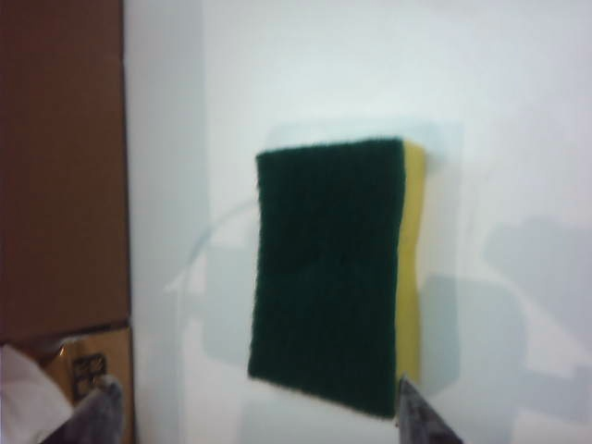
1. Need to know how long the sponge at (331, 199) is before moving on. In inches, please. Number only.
4.2
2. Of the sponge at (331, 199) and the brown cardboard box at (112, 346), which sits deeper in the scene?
brown cardboard box
